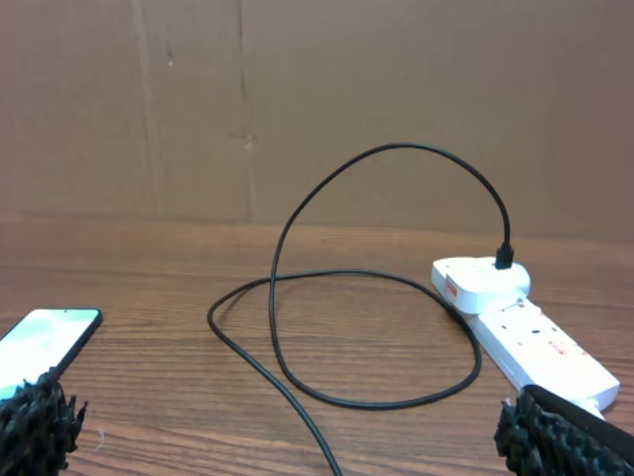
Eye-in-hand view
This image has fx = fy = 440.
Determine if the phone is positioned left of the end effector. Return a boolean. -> True
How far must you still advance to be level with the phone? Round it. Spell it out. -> Twenty-four centimetres
